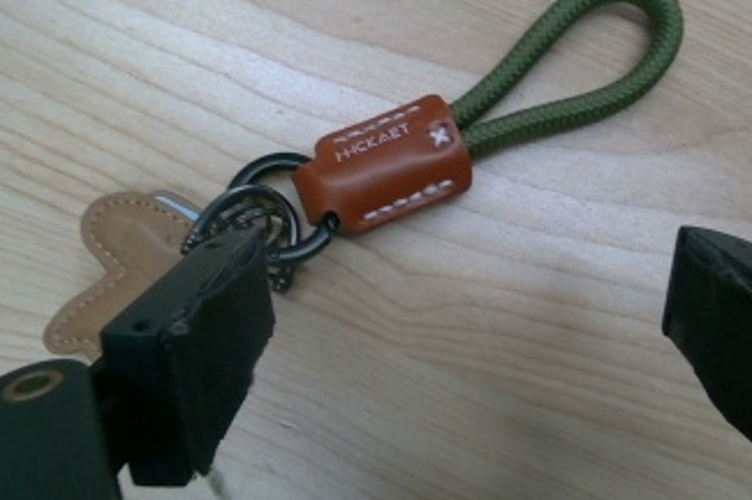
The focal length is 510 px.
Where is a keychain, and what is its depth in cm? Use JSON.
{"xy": [389, 165], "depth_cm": 11.3}
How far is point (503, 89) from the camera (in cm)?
12.1
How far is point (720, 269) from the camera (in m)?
0.078
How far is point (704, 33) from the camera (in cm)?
13.1
